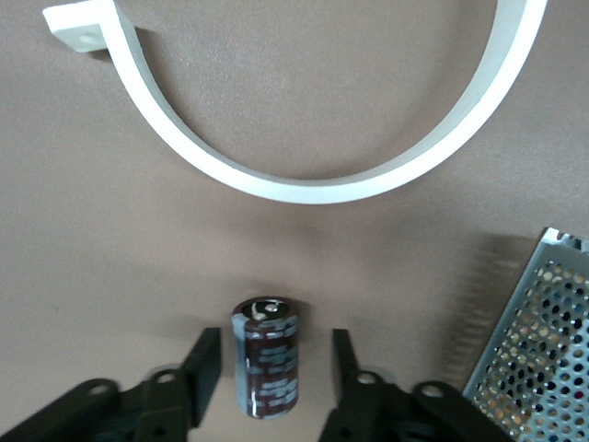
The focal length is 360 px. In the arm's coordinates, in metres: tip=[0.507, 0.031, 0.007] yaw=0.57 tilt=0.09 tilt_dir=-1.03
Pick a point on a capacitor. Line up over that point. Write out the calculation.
Capacitor: at (264, 321)
Going straight down, the gripper lands at: (275, 359)
Error right in the image ≈ -0.003 m
Error up in the image ≈ 0.023 m
Image right, in the arm's axes = (cos(yaw), sin(yaw)) = (cos(0.57), sin(0.57)) = (0.842, 0.540)
Image up, in the arm's axes = (-sin(yaw), cos(yaw)) = (-0.540, 0.842)
Move = error right × image right + error up × image up = -0.003 × (0.842, 0.540) + 0.023 × (-0.540, 0.842) = (-0.015, 0.018) m
Target = tip + move = (0.507, 0.031) + (-0.015, 0.018) = (0.492, 0.049) m
Distance to move = √((-0.015)² + 0.018²) = 0.023 m
Already lined up (within 0.02 m)? 0.023 ≥ 0.02, so no
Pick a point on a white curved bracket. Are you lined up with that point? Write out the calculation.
White curved bracket: at (93, 25)
Going straight down, the gripper lands at: (275, 359)
Error right in the image ≈ -0.060 m
Error up in the image ≈ 0.140 m
Image right, in the arm's axes = (cos(yaw), sin(yaw)) = (cos(0.57), sin(0.57)) = (0.842, 0.540)
Image up, in the arm's axes = (-sin(yaw), cos(yaw)) = (-0.540, 0.842)
Move = error right × image right + error up × image up = -0.060 × (0.842, 0.540) + 0.140 × (-0.540, 0.842) = (-0.126, 0.085) m
Target = tip + move = (0.507, 0.031) + (-0.126, 0.085) = (0.381, 0.116) m
Distance to move = √((-0.126)² + 0.085²) = 0.152 m
Lined up (within 0.02 m)? 0.152 ≥ 0.02, so no
